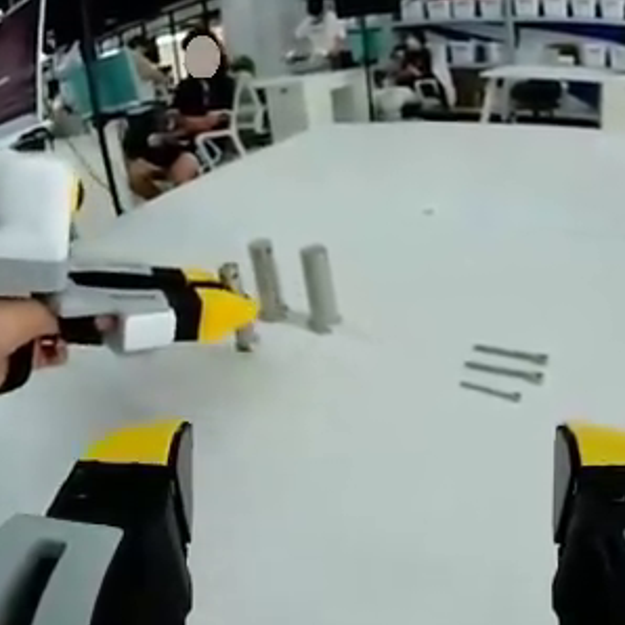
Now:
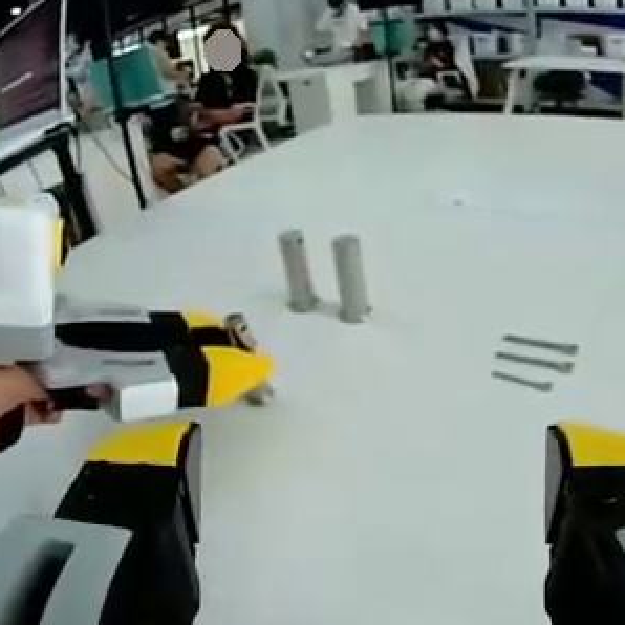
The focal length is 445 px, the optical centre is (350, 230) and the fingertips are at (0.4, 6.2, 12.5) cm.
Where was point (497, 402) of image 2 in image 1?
[470, 412]
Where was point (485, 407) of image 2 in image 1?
[458, 418]
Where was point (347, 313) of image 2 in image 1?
[316, 323]
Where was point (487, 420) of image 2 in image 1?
[460, 430]
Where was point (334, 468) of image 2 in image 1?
[308, 476]
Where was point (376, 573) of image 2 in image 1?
[353, 580]
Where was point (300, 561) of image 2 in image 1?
[281, 566]
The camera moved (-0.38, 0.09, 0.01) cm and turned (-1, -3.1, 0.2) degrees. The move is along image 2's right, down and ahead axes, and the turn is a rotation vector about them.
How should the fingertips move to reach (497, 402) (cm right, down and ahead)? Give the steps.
Same point in image 1: (470, 412)
Lens distortion: too large to triangulate
Depth by eye: about 23.7 cm
Right of the camera: about 8.6 cm
Down from the camera: about 10.1 cm
From the fingertips = (right, down, depth) - fingertips = (8.6, 10.1, 23.7) - (0.4, 6.2, 12.5) = (8.2, 3.9, 11.2) cm
Is that point where the fingertips would close? no
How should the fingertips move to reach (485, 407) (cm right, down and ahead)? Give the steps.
Same point in image 1: (458, 418)
Lens distortion: too large to triangulate
Depth by eye: about 23.5 cm
Right of the camera: about 7.8 cm
Down from the camera: about 10.3 cm
From the fingertips = (right, down, depth) - fingertips = (7.8, 10.3, 23.5) - (0.4, 6.2, 12.5) = (7.4, 4.1, 11.0) cm
Is that point where the fingertips would close? no
